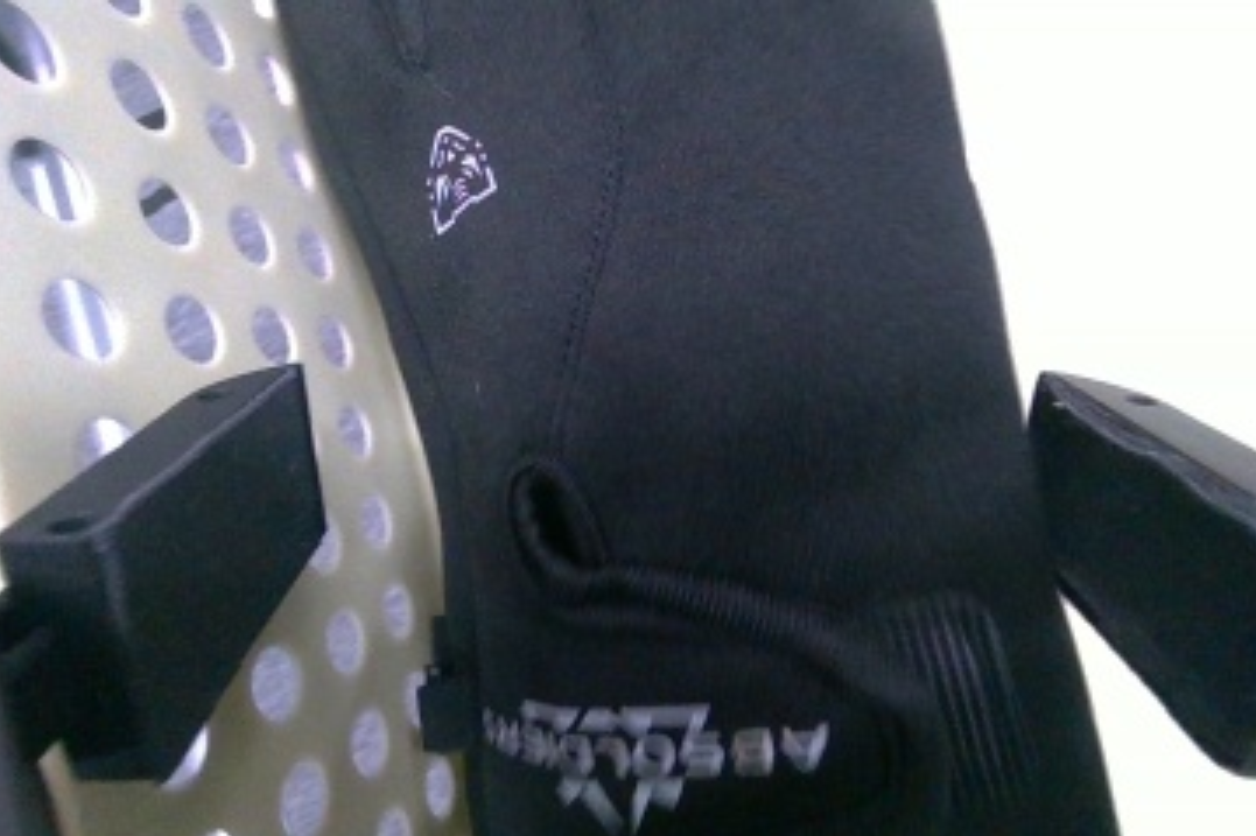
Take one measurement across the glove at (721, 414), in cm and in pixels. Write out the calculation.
Real size ≈ 7.5 cm
Endpoints: (436, 473), (1005, 357)
Size in pixels = √((1005 − 436)² + (473 − 357)²) = 581 px
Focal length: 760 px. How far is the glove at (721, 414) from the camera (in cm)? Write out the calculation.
Distance = focal length × real size / size in pixels = 760 × 7.5 / 581 = 9.8 cm
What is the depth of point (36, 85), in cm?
8.2
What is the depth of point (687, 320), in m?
0.091
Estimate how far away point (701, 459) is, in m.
0.090
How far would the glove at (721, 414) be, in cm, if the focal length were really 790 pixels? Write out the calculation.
Distance = focal length × real size / size in pixels = 790 × 7.5 / 581 = 10.2 cm
